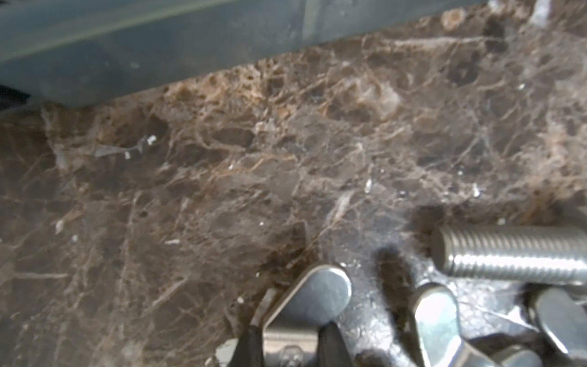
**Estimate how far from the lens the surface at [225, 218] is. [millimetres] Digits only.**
101

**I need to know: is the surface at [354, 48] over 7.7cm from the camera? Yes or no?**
yes

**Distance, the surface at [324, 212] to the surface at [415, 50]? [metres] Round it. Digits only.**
0.06

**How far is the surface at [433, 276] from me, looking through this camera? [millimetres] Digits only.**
104

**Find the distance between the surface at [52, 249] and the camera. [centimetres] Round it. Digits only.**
10

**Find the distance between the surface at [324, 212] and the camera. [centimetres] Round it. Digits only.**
10

